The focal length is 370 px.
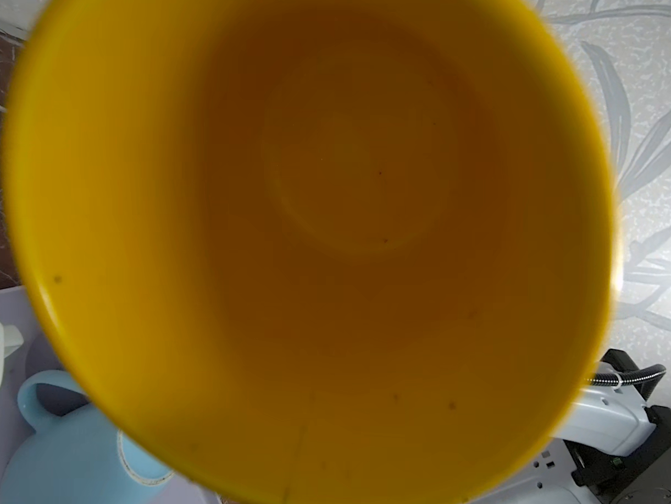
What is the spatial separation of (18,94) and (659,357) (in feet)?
2.991

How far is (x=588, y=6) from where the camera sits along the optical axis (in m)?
0.632

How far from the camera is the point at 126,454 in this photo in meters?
0.244

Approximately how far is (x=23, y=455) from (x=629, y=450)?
0.487 meters

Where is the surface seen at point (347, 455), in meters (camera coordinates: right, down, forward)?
(0.002, 0.033, 0.068)

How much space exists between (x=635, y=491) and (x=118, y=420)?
0.453 meters

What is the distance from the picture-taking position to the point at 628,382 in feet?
1.132

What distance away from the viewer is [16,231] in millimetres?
52

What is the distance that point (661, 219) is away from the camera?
0.649 meters

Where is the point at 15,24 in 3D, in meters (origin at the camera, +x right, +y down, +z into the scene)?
(-0.415, -0.276, 0.458)

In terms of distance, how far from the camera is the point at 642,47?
619 mm

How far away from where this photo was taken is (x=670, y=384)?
68.3 cm

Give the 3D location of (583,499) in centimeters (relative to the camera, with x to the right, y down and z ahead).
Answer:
(24.3, 22.5, 38.0)

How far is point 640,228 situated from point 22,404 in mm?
877

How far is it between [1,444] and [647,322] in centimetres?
90.0

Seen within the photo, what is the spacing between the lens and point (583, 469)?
379 mm

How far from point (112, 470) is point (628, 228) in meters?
0.807

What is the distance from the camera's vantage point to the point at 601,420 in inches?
12.94
